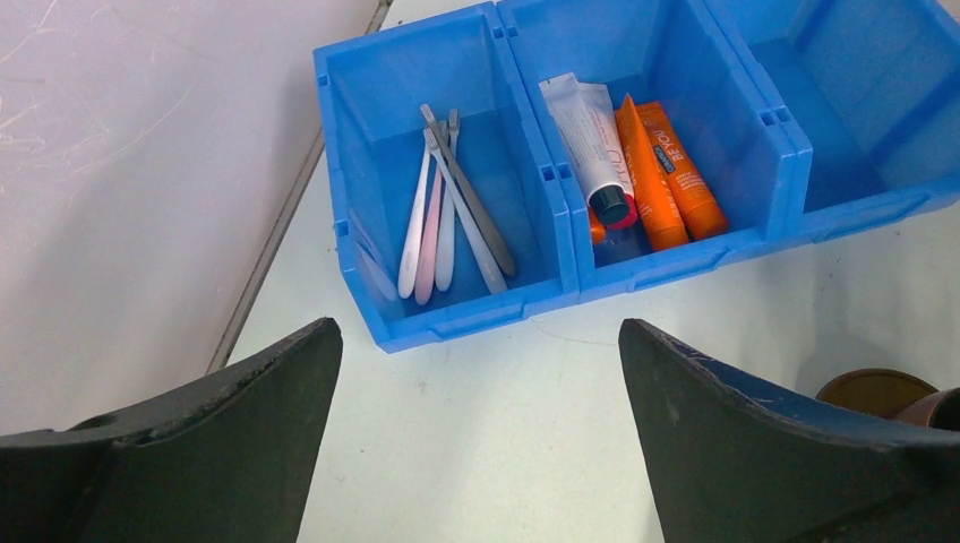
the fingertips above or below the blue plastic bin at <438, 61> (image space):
below
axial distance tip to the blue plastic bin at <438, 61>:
13 in
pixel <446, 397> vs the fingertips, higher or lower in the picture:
lower
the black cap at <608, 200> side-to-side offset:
4 in to the right
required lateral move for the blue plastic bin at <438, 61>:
left
